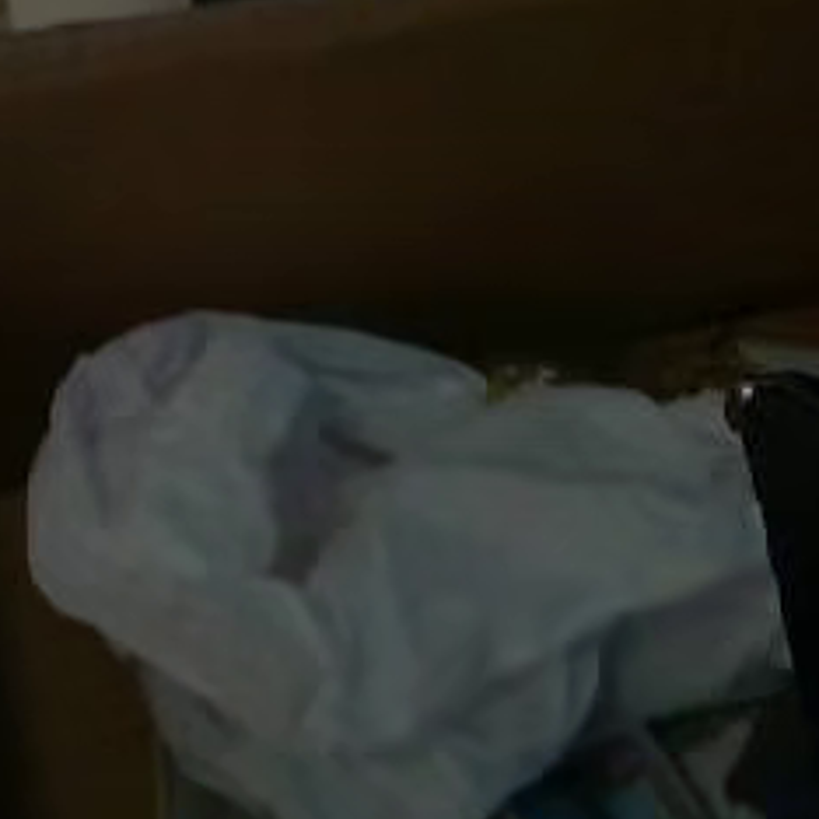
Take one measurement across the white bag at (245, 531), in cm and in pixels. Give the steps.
Physical size ≈ 14.7 cm
Edges: (52, 417), (579, 729)
Size in the image = √((579 − 52)² + (729 − 417)²) = 612 px
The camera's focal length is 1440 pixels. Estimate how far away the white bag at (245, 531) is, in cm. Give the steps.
Depth = focal length × physical size / size in the image = 1440 × 14.7 / 612 = 34.6 cm
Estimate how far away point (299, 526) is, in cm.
33.3
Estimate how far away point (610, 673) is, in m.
0.35
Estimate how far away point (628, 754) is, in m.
0.36
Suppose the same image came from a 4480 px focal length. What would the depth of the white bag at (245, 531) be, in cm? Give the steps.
Depth = focal length × physical size / size in the image = 4480 × 14.7 / 612 = 107.6 cm
